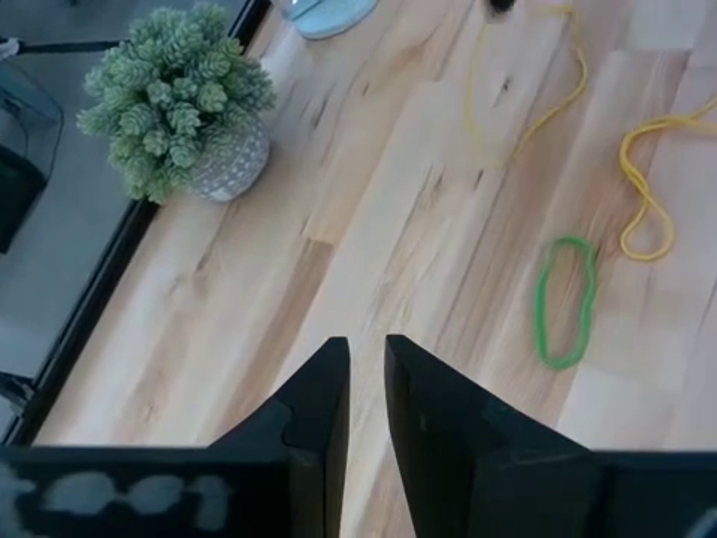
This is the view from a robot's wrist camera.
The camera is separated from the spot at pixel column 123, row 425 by 38.8 centimeters.
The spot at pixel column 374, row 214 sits 35.8 centimeters from the camera.
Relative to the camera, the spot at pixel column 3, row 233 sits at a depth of 226.5 centimeters.
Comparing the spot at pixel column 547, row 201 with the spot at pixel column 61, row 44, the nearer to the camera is the spot at pixel column 547, row 201.
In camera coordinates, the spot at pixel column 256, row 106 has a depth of 36.8 centimeters.
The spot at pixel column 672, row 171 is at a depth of 27.9 centimeters.
